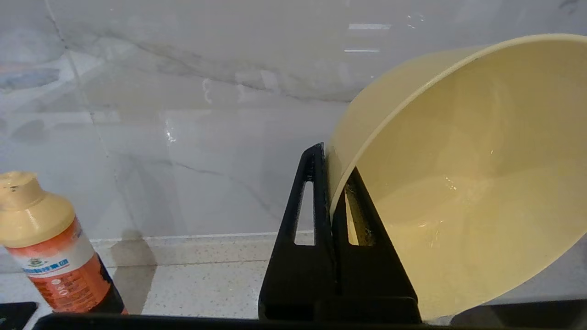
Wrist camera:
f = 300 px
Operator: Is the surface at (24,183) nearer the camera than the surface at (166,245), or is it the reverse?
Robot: surface at (24,183)
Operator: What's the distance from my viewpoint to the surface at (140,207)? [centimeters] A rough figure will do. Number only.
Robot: 44
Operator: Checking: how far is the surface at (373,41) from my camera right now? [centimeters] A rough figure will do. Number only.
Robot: 34
